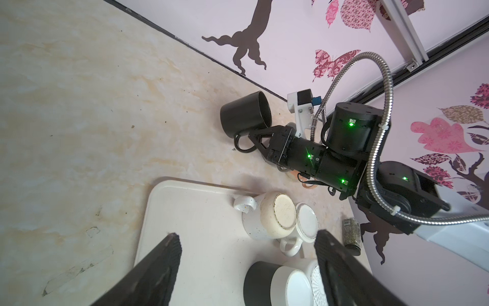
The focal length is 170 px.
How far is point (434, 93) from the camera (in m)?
0.63
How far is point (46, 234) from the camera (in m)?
0.22
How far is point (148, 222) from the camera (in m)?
0.28
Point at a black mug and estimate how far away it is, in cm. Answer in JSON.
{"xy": [245, 114], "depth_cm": 36.8}
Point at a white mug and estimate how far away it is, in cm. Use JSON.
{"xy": [269, 217], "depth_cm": 32.9}
